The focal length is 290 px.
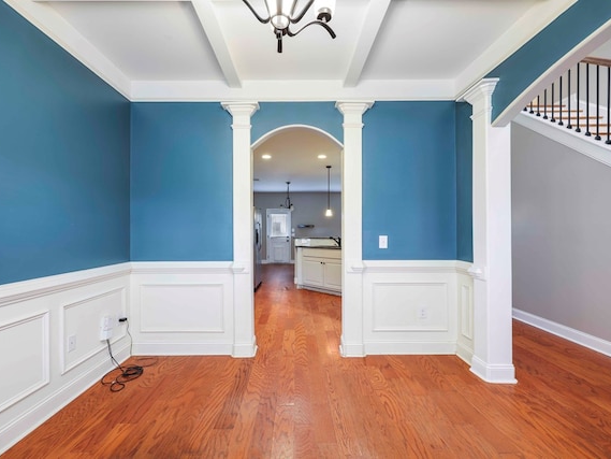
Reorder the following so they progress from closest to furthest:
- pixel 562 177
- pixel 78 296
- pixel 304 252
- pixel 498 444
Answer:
pixel 498 444 < pixel 78 296 < pixel 562 177 < pixel 304 252

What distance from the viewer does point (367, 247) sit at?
2.83 m

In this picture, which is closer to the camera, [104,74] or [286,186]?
[104,74]

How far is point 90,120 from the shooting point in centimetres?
216

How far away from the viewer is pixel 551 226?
3.32m

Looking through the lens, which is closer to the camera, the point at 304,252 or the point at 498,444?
the point at 498,444

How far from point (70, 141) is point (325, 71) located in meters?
2.08

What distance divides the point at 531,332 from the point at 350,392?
8.17 feet

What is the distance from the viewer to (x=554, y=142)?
3.23 metres

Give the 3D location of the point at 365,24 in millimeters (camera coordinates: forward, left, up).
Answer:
(1922, -385, 1328)

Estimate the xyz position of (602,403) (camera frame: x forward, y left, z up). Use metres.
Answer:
(2.05, -1.98, -1.16)

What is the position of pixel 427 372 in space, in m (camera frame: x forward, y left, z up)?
(2.48, -1.01, -1.19)

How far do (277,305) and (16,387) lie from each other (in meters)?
3.31

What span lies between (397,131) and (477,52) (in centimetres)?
82

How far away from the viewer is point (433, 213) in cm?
286

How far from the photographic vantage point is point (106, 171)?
2351 mm

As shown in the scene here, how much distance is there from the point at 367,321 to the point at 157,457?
6.34ft

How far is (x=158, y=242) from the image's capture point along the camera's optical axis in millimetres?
2720

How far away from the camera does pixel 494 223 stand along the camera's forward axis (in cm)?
237

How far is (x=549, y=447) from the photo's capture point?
164 cm

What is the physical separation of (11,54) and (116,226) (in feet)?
4.32

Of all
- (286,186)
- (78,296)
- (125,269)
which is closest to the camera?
(78,296)

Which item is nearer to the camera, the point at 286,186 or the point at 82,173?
the point at 82,173
